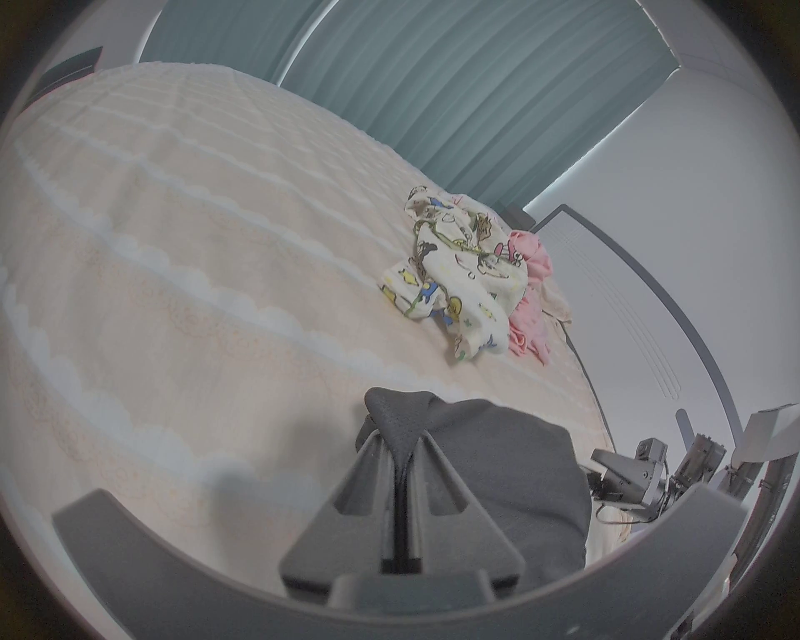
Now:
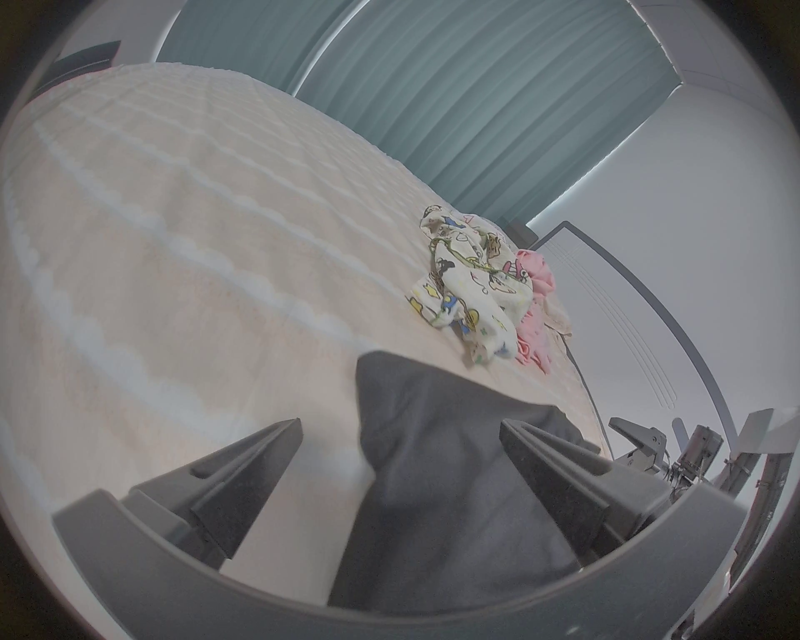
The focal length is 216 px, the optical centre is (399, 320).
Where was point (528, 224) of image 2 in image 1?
[524, 208]
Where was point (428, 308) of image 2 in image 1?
[402, 298]
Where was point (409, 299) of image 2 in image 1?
[381, 287]
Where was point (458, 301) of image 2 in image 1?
[438, 288]
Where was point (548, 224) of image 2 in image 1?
[545, 207]
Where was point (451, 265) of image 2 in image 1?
[433, 248]
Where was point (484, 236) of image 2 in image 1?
[473, 217]
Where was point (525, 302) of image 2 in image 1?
[519, 287]
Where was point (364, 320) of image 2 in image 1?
[320, 313]
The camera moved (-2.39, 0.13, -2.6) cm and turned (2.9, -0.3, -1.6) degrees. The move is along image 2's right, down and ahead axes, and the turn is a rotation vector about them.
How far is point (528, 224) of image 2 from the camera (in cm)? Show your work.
In image 1: (524, 208)
Lens distortion: too large to triangulate
Depth by eye ≈ 137.0 cm
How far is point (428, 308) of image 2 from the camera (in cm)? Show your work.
In image 1: (402, 298)
Lens distortion: small
Corrected for the turn = (402, 298) rotated by (-2.9, 0.3, 1.6) degrees = (404, 309)
Parallax in x = 404 - 428 = -24 px
Pixels from centre = 404 - 399 = 5 px
Depth = (focal length × move right - pixels from centre × move ahead) / parallax = (216 × (-2.39) - 5 × (-2.6)) / (-24) = (-516.24 - (-13)) / (-24) = -503.24 / (-24) = 21.0 cm
